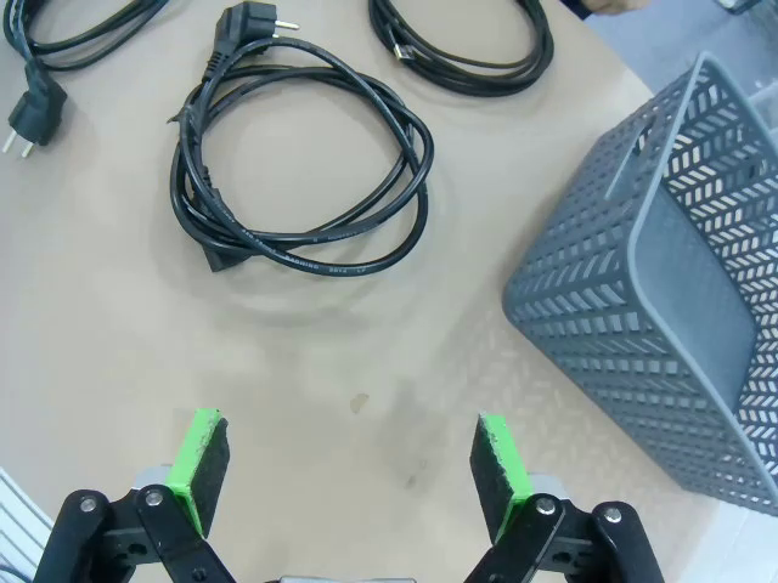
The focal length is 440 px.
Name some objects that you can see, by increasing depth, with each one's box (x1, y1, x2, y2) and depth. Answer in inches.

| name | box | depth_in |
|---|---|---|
| coiled black USB cable | [2, 0, 169, 158] | 7.4 |
| coiled black power cable | [170, 38, 434, 277] | 8.7 |
| coiled black power cable | [368, 0, 554, 97] | 11.2 |
| gray plastic basket | [503, 56, 778, 515] | 12.4 |

